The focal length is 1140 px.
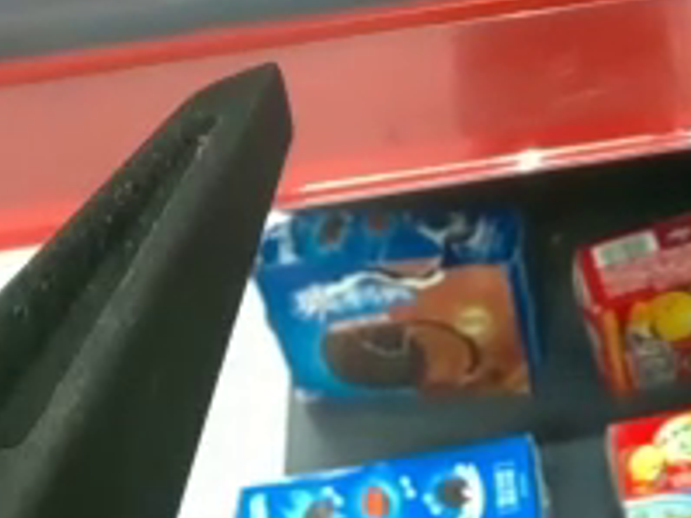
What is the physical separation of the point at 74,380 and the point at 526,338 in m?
0.537

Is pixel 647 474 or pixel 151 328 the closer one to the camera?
pixel 151 328

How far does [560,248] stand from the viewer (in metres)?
0.615

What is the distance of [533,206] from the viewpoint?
0.622 meters

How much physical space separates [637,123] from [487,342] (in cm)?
38.4

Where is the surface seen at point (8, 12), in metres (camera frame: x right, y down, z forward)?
(-0.067, -0.052, 0.257)

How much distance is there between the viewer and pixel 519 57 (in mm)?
234

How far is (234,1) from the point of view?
0.246 m

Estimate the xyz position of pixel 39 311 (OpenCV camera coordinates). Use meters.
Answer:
(-0.023, 0.004, 0.098)

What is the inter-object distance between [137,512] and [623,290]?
1.606ft

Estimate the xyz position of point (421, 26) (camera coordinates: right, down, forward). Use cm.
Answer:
(1.6, -4.8, 23.4)

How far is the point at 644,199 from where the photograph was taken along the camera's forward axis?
602mm

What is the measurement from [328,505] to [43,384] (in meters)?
0.446

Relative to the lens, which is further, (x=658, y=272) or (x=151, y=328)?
(x=658, y=272)

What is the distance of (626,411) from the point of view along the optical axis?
610 mm

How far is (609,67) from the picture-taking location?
0.232 metres

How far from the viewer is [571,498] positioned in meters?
0.582

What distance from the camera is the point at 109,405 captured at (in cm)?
9.4

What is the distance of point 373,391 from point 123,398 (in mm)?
565

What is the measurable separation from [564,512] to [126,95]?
39.8 centimetres
